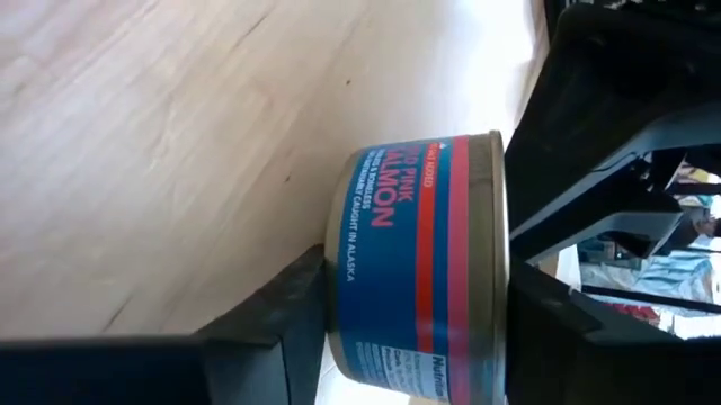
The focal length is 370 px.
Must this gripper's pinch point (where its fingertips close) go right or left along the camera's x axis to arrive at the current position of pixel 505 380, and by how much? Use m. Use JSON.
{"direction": "right", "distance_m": 0.022}

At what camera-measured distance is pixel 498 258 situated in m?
0.079

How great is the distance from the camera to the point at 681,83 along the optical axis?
0.325ft

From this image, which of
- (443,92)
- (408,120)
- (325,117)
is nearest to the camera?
(325,117)

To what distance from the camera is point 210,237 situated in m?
0.080

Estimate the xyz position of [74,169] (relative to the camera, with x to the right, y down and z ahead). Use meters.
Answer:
(-0.047, -0.006, 0.060)

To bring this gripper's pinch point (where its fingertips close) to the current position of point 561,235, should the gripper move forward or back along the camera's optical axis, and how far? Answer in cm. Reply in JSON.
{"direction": "forward", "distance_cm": 2.5}

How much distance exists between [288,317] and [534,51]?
0.326 m

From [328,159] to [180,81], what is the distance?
0.154 ft

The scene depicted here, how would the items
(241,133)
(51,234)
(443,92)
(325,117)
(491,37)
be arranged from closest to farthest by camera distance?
(51,234), (241,133), (325,117), (443,92), (491,37)

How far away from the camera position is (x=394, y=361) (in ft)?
0.290

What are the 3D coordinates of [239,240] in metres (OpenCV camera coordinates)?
(-0.028, 0.009, 0.087)

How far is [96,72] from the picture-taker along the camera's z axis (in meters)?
0.062

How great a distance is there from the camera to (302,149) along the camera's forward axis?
101 millimetres

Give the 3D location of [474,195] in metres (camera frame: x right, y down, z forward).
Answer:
(0.027, -0.002, 0.085)

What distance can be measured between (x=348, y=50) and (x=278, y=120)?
39mm

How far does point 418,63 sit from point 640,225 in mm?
114

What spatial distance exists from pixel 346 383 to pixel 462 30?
0.174 meters

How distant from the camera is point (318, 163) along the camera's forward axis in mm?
107

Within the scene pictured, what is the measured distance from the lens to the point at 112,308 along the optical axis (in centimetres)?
6.6

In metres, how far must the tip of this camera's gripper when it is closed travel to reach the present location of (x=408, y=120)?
0.066

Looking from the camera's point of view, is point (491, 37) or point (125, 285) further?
point (491, 37)

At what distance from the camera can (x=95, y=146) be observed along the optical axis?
0.062 m

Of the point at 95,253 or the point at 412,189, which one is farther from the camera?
the point at 412,189

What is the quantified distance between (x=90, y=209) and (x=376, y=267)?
0.057m

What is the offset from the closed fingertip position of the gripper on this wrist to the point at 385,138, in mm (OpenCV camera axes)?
(-1, -42, 26)

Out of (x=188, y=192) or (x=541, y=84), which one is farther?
(x=541, y=84)
